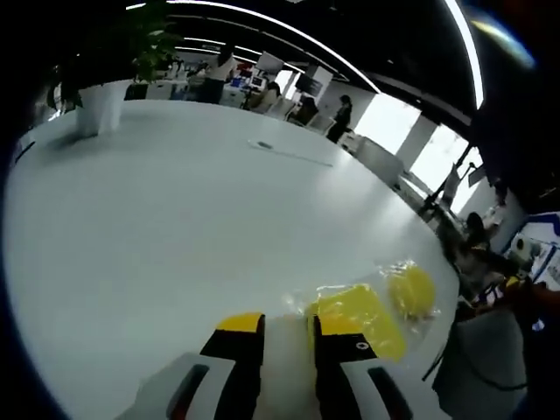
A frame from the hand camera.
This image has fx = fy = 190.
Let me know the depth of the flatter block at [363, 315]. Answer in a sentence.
The picture puts the flatter block at [363, 315] at a depth of 128 millimetres.
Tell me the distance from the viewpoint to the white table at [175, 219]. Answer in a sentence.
In this image, the depth of the white table at [175, 219] is roughly 171 millimetres.
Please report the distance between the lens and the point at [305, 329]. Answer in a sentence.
The scene depth at the point at [305, 329] is 146 millimetres.
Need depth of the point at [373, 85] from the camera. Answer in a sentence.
Looking through the camera, the point at [373, 85] is about 3653 millimetres away.
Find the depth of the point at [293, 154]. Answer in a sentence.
The camera is separated from the point at [293, 154] by 493 millimetres.
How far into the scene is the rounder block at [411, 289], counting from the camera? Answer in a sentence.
From the lens, the rounder block at [411, 289] is about 197 millimetres away.
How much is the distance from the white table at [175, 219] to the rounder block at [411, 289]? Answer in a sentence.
From the white table at [175, 219] to the rounder block at [411, 289] it is 297 millimetres.
